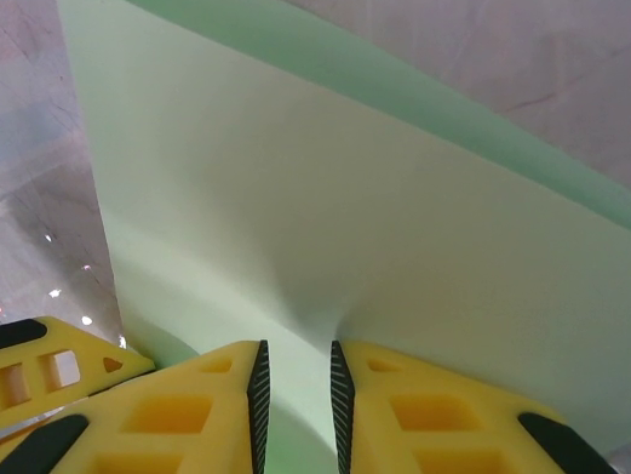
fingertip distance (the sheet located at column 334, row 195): 1.6 inches
